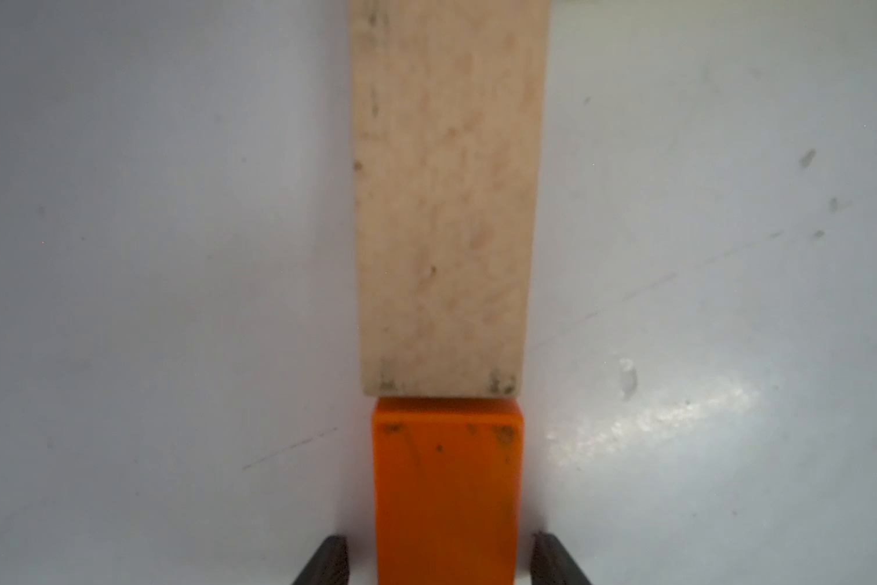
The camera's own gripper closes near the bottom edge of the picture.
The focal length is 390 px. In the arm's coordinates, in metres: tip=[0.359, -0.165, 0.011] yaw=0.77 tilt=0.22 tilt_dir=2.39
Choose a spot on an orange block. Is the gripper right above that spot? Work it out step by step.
Orange block: at (446, 530)
Where the gripper would land: (440, 559)
Error right in the picture ~ 0.001 m
Error up in the picture ~ 0.020 m
Picture right, in the arm's axes = (cos(yaw), sin(yaw)) = (cos(0.77), sin(0.77)) = (0.718, 0.696)
Picture up, in the arm's axes = (-sin(yaw), cos(yaw)) = (-0.696, 0.718)
Move = error right * picture right + error up * picture up = 0.001 * (0.718, 0.696) + 0.020 * (-0.696, 0.718) = (-0.013, 0.015) m
Goal = tip + move = (0.359, -0.165) + (-0.013, 0.015) = (0.346, -0.150) m
Length of the move = sqrt((-0.013)**2 + 0.015**2) = 0.01985 m
Lined up (within 0.02 m)? 0.01985 < 0.02, so yes
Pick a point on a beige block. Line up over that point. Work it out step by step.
Beige block: at (443, 199)
Where the gripper would land: (440, 559)
Error right in the picture ~ 0.002 m
Error up in the picture ~ 0.076 m
Picture right, in the arm's axes = (cos(yaw), sin(yaw)) = (cos(0.77), sin(0.77)) = (0.718, 0.696)
Picture up, in the arm's axes = (-sin(yaw), cos(yaw)) = (-0.696, 0.718)
Move = error right * picture right + error up * picture up = 0.002 * (0.718, 0.696) + 0.076 * (-0.696, 0.718) = (-0.051, 0.056) m
Goal = tip + move = (0.359, -0.165) + (-0.051, 0.056) = (0.308, -0.109) m
Length of the move = sqrt((-0.051)**2 + 0.056**2) = 0.076 m
Lined up to begin with (within 0.02 m)? 0.076 >= 0.02, so no
